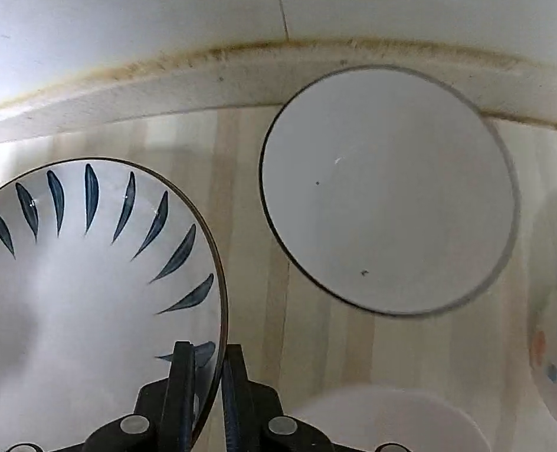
Question: Depth reading at the spot at [250, 164] in mm?
Answer: approximately 205 millimetres

Question: What's the distance from my viewpoint to the spot at [450, 366] in mm?
Answer: approximately 162 millimetres

Question: Range to the spot at [125, 28] in mm?
Answer: approximately 162 millimetres

